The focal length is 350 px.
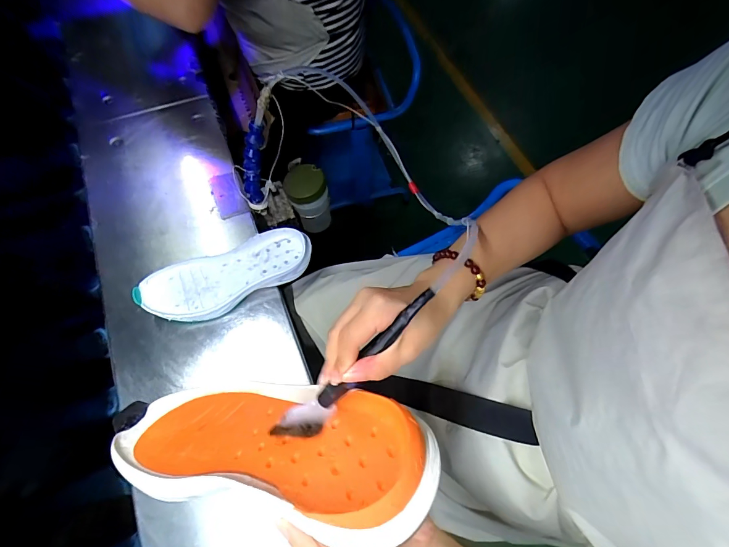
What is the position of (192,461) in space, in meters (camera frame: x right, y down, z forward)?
(-0.150, 0.163, 0.307)

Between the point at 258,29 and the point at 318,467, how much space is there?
0.700 m

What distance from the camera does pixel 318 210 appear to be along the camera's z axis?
2.072 ft

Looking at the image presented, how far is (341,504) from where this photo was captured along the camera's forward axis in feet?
0.762

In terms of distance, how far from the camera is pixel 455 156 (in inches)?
60.35

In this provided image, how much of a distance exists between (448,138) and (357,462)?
5.041ft

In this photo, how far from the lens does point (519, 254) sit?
0.333 meters

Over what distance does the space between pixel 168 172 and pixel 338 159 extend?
1.901 ft

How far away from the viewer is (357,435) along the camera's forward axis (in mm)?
274

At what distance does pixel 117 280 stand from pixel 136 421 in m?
0.215

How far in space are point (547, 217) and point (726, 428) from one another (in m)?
0.221

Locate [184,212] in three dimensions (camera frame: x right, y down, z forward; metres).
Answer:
(-0.273, -0.093, 0.540)

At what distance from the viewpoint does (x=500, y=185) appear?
23.10 inches

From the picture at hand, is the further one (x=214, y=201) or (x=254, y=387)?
(x=214, y=201)

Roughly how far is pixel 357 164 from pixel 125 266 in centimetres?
75.7

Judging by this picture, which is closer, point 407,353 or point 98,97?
point 407,353

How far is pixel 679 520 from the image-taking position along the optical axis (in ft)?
0.514

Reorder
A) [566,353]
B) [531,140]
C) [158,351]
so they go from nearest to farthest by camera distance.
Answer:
[566,353] → [158,351] → [531,140]

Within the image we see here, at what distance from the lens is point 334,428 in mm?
287

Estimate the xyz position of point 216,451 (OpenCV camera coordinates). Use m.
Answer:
(-0.130, 0.156, 0.310)

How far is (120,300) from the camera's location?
47.4 cm

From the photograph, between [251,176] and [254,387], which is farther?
[251,176]

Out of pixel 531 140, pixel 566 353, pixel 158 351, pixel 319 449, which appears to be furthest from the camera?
pixel 531 140
